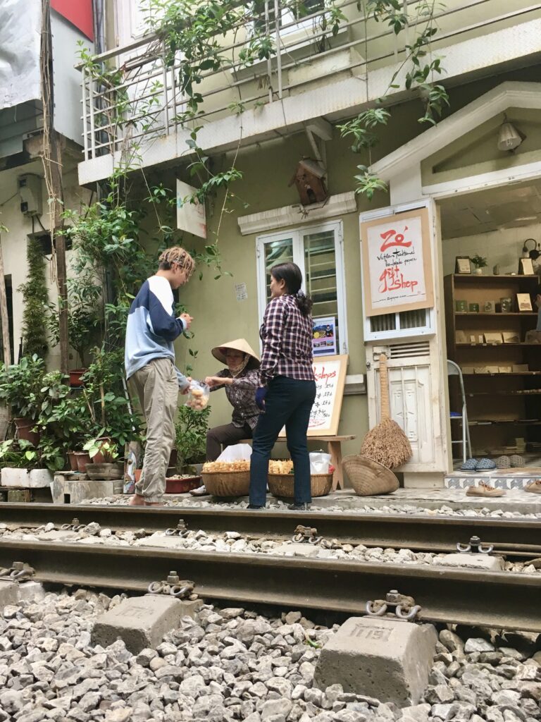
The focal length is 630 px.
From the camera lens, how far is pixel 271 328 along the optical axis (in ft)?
15.5

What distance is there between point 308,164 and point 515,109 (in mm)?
2262

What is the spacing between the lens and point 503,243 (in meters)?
10.3

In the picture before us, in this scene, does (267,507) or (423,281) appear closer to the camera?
(267,507)

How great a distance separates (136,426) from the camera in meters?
7.90

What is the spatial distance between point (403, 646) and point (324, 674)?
264 mm

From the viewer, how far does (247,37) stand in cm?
802

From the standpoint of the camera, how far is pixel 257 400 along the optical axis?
4.94m

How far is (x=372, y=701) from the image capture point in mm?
1824

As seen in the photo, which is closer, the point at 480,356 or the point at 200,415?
the point at 200,415

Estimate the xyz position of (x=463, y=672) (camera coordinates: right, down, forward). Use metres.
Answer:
(0.62, 1.01, 2.03)

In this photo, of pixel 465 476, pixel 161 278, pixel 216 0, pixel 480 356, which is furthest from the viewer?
pixel 480 356

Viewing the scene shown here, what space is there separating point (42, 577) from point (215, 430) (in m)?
3.37

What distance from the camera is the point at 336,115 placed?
715 centimetres

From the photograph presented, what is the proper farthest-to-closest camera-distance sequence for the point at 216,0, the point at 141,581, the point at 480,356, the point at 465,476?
1. the point at 480,356
2. the point at 216,0
3. the point at 465,476
4. the point at 141,581

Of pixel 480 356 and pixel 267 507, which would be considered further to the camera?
pixel 480 356

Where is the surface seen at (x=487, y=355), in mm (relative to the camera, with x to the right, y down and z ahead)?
(3478, -96, 10008)

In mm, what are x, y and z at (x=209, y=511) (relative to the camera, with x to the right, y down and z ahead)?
(-423, 1044, 4340)

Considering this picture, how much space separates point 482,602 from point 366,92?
566cm

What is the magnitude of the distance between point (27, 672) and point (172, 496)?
13.9ft

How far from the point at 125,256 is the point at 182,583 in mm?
6076

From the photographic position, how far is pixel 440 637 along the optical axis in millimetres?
2264

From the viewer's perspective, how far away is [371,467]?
5.81m
